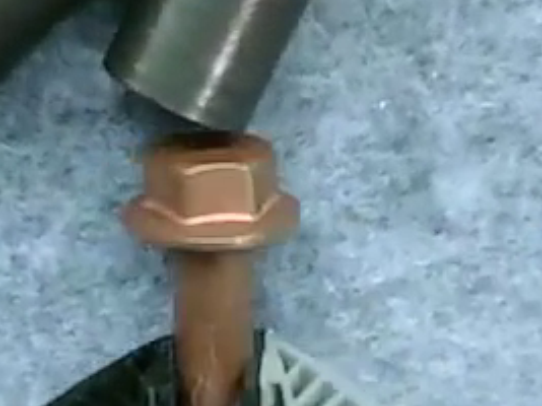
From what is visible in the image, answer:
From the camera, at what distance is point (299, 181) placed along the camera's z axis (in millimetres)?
114

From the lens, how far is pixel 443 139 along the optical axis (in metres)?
0.113

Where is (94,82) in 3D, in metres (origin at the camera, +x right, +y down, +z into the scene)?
(-0.021, -0.014, 0.109)

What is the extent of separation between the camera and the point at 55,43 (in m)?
0.108

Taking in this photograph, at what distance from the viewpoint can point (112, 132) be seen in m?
0.111

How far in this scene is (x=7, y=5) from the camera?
0.093 m

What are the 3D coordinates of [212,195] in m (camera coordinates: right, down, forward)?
(-0.006, -0.001, 0.100)

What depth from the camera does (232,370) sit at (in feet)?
0.369

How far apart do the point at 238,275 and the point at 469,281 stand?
1.22 inches

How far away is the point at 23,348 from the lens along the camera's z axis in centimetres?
11.7

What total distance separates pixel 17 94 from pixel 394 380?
0.061 m

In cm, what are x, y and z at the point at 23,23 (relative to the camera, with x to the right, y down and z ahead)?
(-2.6, -1.9, 9.5)

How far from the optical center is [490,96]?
0.112 m

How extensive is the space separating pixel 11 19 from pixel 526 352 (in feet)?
0.251

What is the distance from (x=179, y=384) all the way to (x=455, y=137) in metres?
0.046

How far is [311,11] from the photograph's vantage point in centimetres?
10.9

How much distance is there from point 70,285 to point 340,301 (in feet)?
0.114
